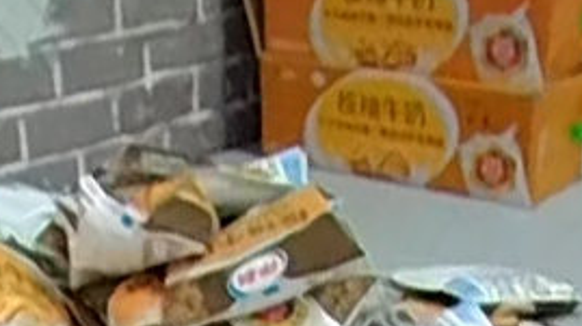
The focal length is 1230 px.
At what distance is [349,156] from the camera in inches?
46.03

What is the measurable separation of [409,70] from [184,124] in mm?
233

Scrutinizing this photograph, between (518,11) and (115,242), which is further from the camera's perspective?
(518,11)

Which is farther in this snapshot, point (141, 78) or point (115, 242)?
point (141, 78)

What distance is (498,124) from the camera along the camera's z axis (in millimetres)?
1060

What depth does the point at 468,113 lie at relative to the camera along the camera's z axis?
1076 mm

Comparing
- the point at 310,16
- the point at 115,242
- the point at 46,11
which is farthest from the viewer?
the point at 310,16

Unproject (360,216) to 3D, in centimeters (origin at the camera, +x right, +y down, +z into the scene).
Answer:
(6.7, 5.3, 119.0)

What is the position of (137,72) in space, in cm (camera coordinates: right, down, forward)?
(-14.1, -8.3, 114.7)

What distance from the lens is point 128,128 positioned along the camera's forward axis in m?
1.140

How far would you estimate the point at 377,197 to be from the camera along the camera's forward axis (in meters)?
1.160

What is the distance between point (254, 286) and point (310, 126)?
0.633 meters

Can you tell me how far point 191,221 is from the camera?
62.1cm

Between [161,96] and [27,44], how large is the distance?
6.62 inches

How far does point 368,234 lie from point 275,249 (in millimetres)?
620

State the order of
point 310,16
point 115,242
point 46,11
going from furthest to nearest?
1. point 310,16
2. point 46,11
3. point 115,242

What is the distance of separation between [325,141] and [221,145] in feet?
0.401

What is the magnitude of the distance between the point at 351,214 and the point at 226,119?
0.541ft

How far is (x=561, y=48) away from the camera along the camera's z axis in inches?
43.01

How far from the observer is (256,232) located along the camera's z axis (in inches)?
24.07

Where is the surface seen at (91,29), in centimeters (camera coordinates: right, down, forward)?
(-17.3, -11.7, 109.3)

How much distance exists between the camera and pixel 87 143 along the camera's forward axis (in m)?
1.104

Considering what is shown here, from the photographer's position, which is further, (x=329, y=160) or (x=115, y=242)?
(x=329, y=160)
